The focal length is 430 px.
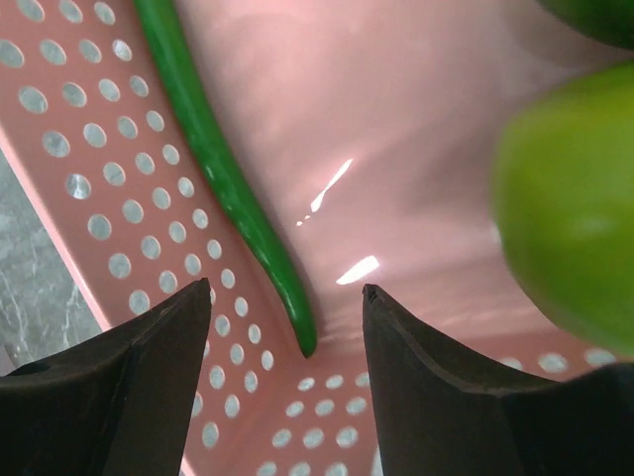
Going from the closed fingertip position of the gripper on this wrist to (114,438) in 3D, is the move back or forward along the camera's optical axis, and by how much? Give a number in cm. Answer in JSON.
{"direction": "back", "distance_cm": 7.6}

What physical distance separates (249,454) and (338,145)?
0.128 m

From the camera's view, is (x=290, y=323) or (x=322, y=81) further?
(x=290, y=323)

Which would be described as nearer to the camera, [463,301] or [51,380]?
[51,380]

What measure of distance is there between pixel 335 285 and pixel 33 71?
142 millimetres

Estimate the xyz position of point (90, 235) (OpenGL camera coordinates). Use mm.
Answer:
(-76, 1, -141)

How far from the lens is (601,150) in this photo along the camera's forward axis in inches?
3.42

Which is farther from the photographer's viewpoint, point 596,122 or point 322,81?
point 322,81

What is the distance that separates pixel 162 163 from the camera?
173 mm

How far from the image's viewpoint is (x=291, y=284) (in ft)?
0.643

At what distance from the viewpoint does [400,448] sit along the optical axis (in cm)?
9.0

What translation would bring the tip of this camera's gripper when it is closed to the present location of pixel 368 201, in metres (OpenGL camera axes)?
(0.032, 0.033, -0.031)

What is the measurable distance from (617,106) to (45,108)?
159mm

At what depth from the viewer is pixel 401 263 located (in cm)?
18.5

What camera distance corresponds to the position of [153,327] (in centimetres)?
9.7

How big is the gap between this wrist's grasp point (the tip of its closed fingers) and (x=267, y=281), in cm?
6.1

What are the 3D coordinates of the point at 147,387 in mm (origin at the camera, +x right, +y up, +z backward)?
(-35, -31, -87)

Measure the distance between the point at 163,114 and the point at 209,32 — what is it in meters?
0.039

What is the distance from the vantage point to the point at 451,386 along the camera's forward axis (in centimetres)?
6.2

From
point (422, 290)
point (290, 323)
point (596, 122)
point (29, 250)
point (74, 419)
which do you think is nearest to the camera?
point (74, 419)

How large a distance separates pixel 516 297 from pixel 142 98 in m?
0.170

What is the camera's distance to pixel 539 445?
0.148 ft

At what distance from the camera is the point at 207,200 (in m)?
0.191

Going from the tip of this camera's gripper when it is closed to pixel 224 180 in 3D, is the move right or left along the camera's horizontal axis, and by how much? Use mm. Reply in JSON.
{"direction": "left", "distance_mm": 28}

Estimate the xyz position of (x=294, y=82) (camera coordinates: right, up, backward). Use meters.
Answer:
(-0.009, 0.062, -0.171)

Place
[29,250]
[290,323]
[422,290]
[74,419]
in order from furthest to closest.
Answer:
[29,250] > [290,323] > [422,290] > [74,419]

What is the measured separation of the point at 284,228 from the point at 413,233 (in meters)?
0.058
